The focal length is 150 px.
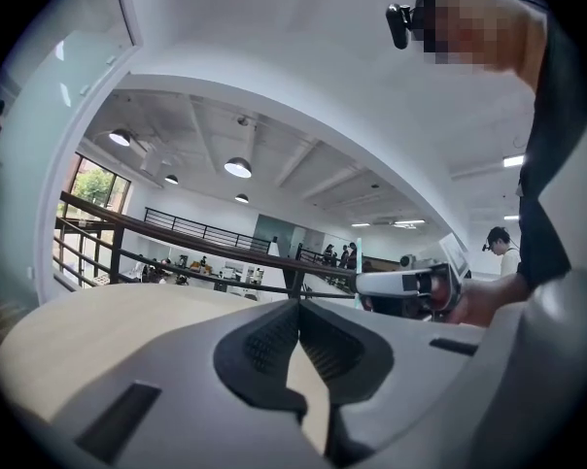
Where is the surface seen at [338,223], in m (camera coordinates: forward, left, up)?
(7.432, -2.361, 0.558)

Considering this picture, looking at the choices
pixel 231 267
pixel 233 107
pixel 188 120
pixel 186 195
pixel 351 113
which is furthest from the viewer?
pixel 231 267

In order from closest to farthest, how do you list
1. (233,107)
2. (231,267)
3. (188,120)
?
(233,107)
(188,120)
(231,267)

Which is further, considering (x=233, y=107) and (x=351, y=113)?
(x=233, y=107)

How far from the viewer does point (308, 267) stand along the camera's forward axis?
41.86 inches

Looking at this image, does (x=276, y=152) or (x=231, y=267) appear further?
(x=231, y=267)

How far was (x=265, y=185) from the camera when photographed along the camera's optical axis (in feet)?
21.415

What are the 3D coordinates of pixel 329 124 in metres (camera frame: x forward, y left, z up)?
(1.068, -0.310, 0.954)

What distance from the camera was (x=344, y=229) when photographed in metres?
7.511

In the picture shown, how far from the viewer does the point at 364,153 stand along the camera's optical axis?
1258 mm

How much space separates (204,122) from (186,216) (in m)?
4.122

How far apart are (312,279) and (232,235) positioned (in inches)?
154.37

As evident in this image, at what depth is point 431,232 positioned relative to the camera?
180.64 inches

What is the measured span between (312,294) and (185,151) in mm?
6247

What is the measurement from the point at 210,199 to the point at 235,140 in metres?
3.225

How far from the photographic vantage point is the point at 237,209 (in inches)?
248.13

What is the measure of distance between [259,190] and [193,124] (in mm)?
3881

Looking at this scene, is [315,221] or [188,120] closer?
[188,120]

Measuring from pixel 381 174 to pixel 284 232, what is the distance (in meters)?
5.689

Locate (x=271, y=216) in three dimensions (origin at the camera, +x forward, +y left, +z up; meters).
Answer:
(6.689, 1.011, 0.852)

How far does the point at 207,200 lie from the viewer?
232.14 inches

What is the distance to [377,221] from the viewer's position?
19.648ft

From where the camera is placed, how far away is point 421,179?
163.8 cm
